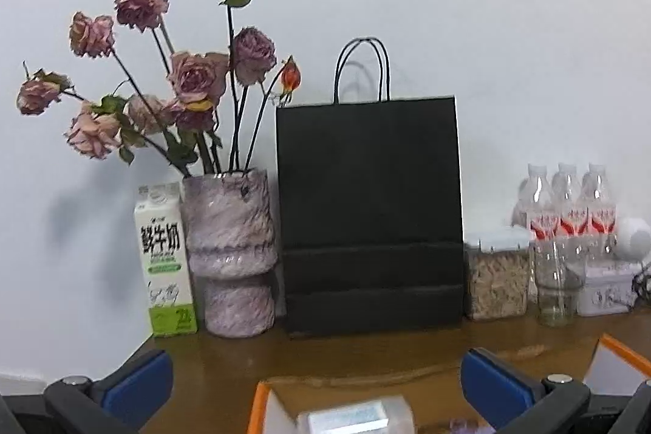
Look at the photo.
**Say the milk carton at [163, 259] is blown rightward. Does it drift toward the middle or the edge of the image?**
the middle

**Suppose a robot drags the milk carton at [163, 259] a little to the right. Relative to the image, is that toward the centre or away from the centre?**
toward the centre

